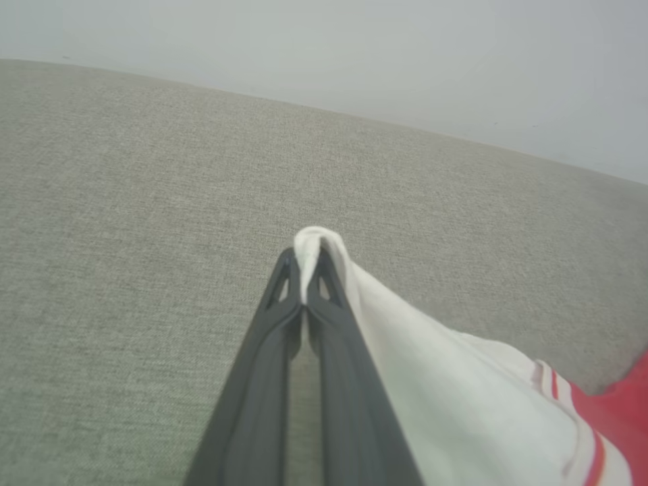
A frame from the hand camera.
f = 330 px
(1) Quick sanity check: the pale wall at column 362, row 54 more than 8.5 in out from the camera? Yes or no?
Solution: yes
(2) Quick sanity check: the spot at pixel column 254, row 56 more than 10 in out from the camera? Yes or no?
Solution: yes
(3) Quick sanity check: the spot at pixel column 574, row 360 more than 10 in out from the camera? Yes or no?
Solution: no
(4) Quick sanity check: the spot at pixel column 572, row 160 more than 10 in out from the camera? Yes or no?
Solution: yes
